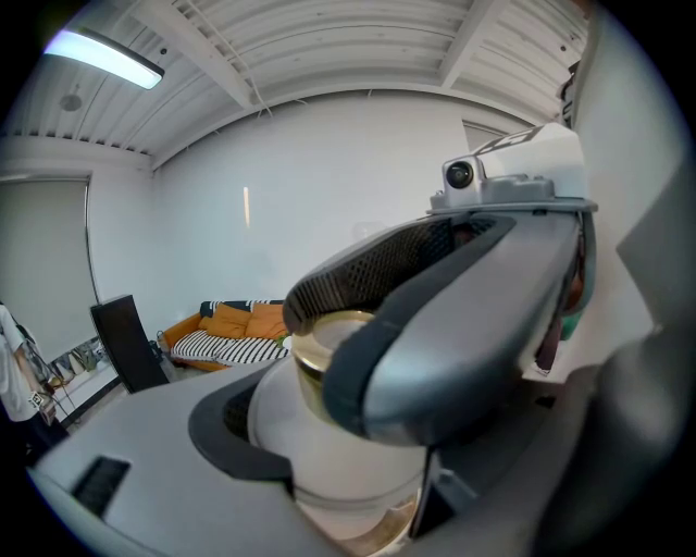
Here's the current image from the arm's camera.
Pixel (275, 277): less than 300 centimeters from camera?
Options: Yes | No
Yes
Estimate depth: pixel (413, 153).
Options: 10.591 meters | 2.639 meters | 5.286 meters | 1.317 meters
1.317 meters
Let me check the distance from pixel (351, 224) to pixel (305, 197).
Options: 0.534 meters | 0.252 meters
0.534 meters
